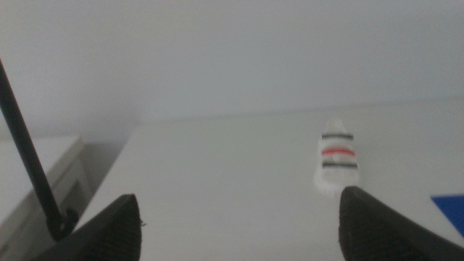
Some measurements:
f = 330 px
gripper has to go left to reach the shoe at (x=337, y=156)? Return a boolean.
Answer:
false
how far do the fingers have to go forward to get to the shoe at (x=337, y=156)
[mm] Roughly is fine.
Answer:
265 millimeters
